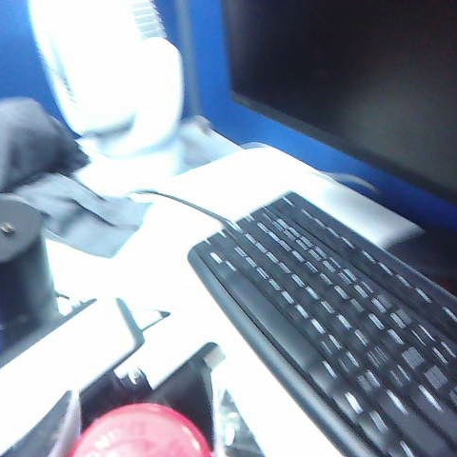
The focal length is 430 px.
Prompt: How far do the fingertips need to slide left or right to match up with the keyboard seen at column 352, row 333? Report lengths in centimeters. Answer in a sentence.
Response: Centering the tool tip on the keyboard seen at column 352, row 333 calls for a sideways translation of 13.8 centimeters to the right.

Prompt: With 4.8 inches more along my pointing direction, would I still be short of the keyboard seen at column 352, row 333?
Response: yes

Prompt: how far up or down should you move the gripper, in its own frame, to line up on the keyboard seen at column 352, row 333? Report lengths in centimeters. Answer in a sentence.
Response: For the arm to point straight at the keyboard seen at column 352, row 333, its up/down shift in the tool frame is 17.3 centimeters down.

